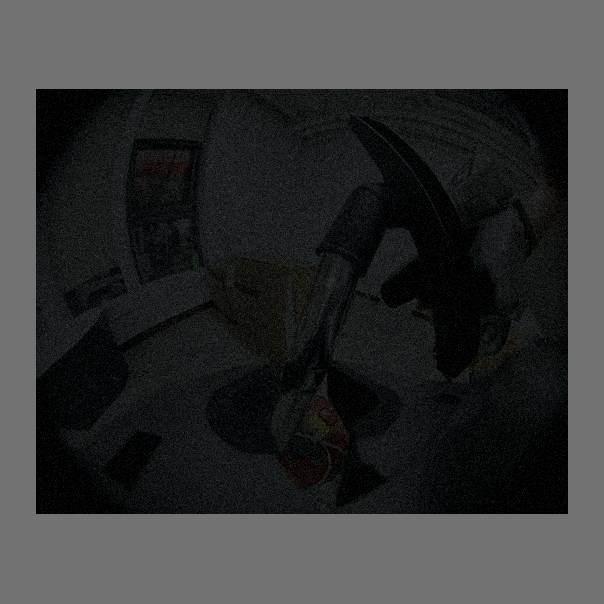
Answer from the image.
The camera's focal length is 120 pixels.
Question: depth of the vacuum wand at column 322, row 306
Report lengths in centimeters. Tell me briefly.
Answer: It's about 8.8 centimetres away.

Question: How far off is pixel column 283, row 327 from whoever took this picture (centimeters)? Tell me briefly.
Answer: I'd estimate 62.5 centimetres.

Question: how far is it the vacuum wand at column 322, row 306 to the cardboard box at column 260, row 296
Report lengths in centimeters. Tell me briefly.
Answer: 59.4 centimetres

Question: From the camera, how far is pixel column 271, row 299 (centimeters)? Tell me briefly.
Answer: Its depth is about 59.8 centimetres.

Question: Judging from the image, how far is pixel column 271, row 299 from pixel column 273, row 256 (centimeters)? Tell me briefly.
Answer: Just about 35.1 centimetres.

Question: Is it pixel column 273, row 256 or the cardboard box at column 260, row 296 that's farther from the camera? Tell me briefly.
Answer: That's pixel column 273, row 256.

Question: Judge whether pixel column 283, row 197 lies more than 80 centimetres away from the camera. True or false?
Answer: True.

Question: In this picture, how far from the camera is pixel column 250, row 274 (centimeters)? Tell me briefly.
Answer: Estimated at 64.3 centimetres.

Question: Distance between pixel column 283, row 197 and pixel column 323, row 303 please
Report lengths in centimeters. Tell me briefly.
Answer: About 209.6 centimetres apart.

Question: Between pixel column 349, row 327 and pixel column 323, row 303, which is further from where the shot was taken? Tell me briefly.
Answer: It would be pixel column 349, row 327.

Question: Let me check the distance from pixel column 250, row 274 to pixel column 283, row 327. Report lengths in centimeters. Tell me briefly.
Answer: Close to 33.4 centimetres.

